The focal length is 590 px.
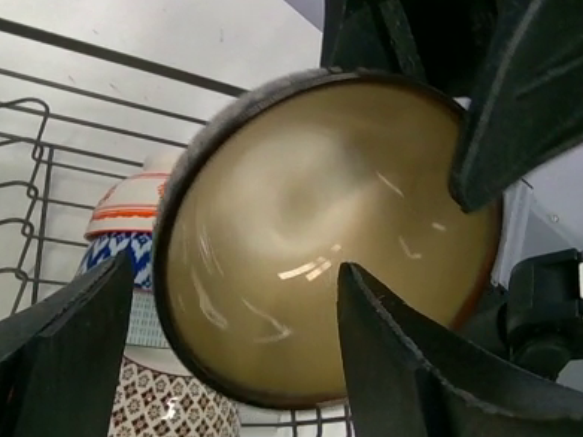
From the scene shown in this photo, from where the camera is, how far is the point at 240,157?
0.162 meters

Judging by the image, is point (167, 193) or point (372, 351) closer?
point (372, 351)

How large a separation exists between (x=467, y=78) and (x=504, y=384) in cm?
18.9

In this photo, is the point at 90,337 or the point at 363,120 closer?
the point at 90,337

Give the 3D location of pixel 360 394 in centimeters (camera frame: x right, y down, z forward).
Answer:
(1.4, 3.6, 12.0)

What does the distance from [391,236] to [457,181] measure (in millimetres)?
36

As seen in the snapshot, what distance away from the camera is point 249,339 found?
182 millimetres

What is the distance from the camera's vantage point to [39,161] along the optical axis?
1.397ft

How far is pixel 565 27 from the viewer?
17.3cm

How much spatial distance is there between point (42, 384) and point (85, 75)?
449mm

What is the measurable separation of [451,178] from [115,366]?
102mm

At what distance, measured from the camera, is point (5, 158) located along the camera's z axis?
0.419 metres

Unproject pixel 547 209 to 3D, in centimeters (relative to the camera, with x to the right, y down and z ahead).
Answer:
(33.6, -1.2, 78.4)

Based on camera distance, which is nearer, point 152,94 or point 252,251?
point 252,251

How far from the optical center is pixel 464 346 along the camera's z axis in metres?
0.093

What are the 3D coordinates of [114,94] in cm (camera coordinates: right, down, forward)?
(-15.4, -10.8, 49.6)

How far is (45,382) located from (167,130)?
1.443ft

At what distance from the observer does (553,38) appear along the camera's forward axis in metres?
0.171

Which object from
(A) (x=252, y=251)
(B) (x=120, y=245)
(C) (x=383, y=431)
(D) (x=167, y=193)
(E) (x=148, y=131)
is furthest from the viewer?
(E) (x=148, y=131)

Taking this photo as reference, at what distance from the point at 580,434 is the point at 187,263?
13.0 cm

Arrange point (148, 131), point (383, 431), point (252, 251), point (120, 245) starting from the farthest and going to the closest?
point (148, 131), point (120, 245), point (252, 251), point (383, 431)

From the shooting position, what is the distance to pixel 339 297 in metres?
0.154

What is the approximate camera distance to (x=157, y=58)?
1.769ft
